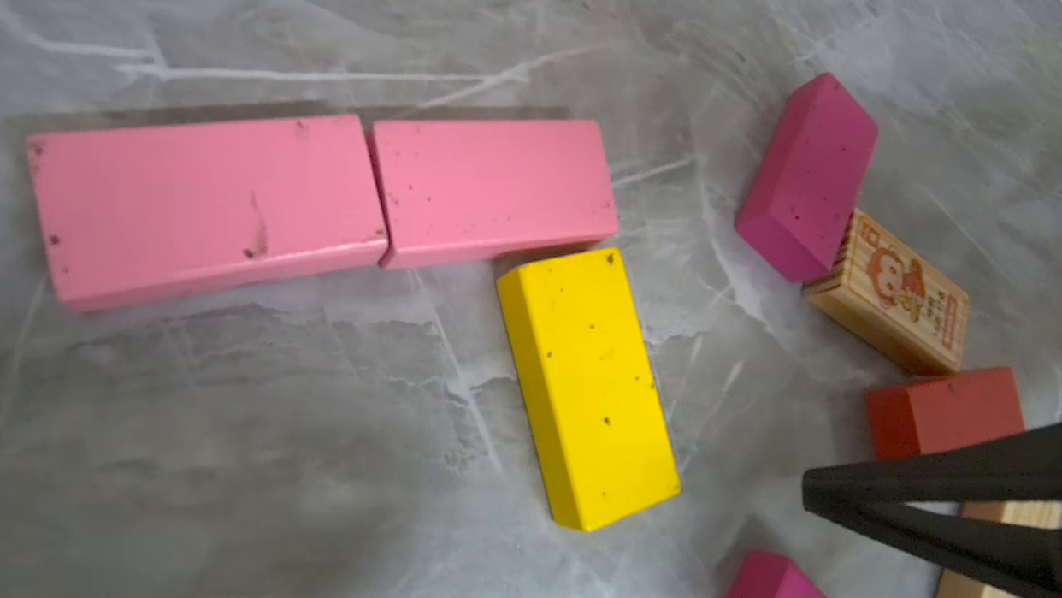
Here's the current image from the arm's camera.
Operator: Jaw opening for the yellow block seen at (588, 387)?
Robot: 3.3 cm
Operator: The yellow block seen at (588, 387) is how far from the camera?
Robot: 13.8 cm
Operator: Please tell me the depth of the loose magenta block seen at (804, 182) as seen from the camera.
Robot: 17.8 cm
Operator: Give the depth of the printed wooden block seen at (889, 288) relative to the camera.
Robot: 18.7 cm
